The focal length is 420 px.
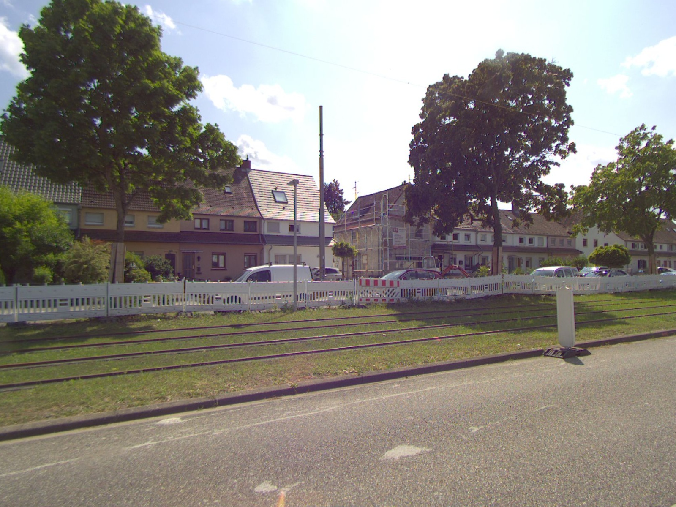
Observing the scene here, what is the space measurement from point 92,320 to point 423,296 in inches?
488

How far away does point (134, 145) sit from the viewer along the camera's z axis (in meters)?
12.0

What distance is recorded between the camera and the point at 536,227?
53.0 metres

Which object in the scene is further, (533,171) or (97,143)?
(533,171)

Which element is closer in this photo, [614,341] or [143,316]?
[614,341]

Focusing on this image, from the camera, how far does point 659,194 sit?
93.8 feet

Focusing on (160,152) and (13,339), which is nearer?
(13,339)

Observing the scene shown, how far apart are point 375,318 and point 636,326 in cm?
653

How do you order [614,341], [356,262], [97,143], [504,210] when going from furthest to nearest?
[504,210]
[356,262]
[97,143]
[614,341]

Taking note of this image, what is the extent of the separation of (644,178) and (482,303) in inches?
811

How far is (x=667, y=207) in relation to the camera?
92.9ft

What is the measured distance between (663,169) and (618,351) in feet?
94.0

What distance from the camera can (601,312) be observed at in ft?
45.6

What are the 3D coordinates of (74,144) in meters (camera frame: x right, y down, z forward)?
(-8.73, -3.47, 13.83)

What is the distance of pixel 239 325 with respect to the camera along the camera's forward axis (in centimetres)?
1109

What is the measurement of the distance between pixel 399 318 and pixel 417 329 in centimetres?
199

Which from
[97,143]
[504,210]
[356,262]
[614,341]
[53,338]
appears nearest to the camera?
[614,341]

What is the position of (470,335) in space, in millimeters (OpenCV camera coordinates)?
(2972, 1759, 9294)

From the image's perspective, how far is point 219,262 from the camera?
32511 millimetres

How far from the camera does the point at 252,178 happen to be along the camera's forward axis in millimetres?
37300

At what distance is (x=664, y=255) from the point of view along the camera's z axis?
6814 centimetres

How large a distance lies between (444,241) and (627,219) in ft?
55.2

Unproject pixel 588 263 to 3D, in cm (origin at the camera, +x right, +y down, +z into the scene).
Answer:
(2811, 113, 4652)
